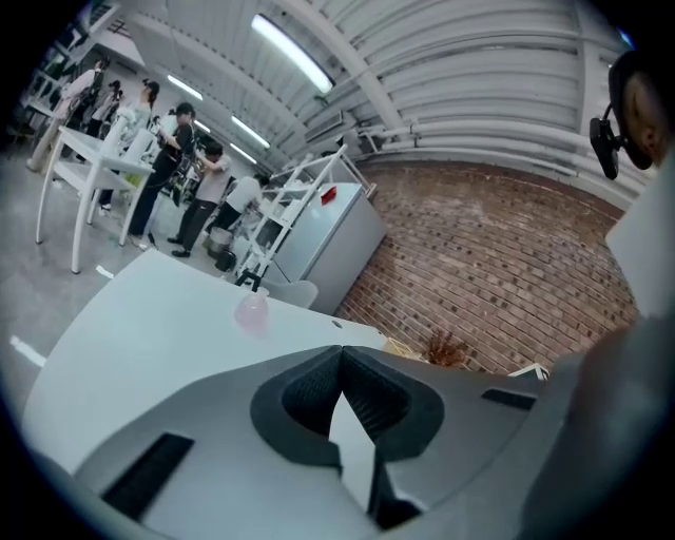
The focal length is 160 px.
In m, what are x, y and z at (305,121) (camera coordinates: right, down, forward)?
(-0.662, -2.815, 2.398)

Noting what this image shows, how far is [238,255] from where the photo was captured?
6.767ft

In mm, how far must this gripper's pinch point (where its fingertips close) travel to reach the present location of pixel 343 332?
599

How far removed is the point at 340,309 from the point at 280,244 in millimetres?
837

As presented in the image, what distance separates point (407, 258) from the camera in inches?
50.10

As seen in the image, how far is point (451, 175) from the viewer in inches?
49.91

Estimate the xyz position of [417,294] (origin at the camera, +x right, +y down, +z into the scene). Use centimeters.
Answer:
(57.9, 20.5, 111.3)

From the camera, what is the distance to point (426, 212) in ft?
4.32

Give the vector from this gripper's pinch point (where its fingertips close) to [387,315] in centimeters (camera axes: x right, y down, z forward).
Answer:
(36.7, 32.6, 107.7)

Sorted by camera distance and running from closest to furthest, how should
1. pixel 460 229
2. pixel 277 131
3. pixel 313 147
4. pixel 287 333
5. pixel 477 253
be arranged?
pixel 287 333 → pixel 477 253 → pixel 460 229 → pixel 313 147 → pixel 277 131

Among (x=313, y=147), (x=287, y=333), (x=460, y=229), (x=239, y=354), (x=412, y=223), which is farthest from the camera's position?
(x=313, y=147)

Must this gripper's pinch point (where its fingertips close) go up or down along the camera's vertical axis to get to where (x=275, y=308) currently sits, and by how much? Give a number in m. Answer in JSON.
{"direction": "down", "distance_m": 0.086}

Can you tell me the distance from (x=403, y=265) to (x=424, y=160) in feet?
4.51

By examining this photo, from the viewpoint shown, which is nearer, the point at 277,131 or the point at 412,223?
the point at 412,223

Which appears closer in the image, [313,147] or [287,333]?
[287,333]

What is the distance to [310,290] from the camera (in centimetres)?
89.6

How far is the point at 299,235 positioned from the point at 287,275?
34.8 centimetres

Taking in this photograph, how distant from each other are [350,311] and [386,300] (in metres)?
0.35

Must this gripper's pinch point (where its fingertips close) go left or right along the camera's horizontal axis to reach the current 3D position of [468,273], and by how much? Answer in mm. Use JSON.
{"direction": "right", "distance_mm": 892}

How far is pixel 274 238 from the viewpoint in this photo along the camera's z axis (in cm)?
176.9

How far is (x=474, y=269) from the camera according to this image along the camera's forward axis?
3.015ft

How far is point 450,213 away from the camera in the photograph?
3.815 ft

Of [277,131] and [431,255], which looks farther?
[277,131]

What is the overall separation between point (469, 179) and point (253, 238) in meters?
2.59

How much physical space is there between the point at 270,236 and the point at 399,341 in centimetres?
177.2

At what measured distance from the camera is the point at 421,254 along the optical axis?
1213 mm

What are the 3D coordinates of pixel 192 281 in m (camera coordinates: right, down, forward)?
(-0.386, 0.036, 0.330)
